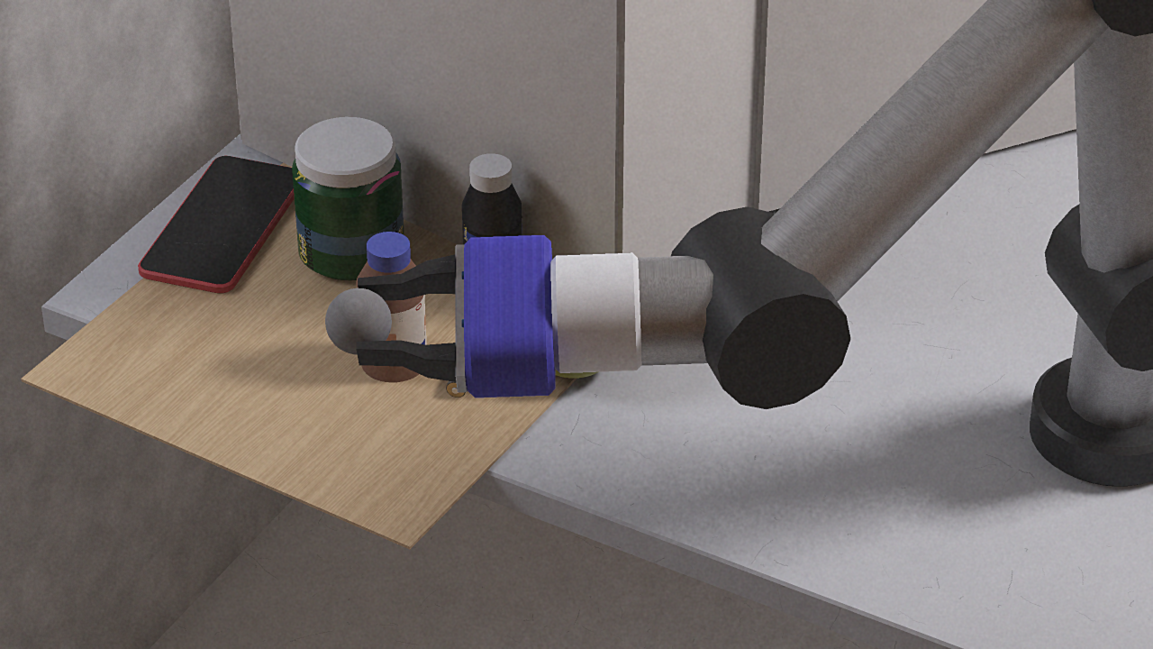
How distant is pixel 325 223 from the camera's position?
2.127 metres

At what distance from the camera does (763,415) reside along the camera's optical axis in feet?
6.711

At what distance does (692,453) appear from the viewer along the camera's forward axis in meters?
2.014

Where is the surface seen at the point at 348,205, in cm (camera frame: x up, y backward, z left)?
(8.6, -211.5, 16.5)

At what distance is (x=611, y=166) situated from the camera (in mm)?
2048

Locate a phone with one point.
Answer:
(220, 225)

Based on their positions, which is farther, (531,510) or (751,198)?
(751,198)

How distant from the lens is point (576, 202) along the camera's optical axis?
82.31 inches

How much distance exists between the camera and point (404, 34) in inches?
83.27

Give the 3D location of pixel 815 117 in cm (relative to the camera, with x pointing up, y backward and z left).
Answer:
(15.5, -219.1, -17.9)

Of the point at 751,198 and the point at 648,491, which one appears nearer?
the point at 648,491

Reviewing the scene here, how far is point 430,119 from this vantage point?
2.145 m

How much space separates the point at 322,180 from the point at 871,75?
16.57 inches

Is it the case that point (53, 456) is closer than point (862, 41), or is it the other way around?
point (862, 41)

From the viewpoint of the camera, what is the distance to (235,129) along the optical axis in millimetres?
2940

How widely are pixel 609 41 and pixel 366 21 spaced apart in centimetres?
23.2

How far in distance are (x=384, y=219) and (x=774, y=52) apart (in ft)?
1.017

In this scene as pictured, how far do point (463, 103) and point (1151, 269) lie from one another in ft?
1.713
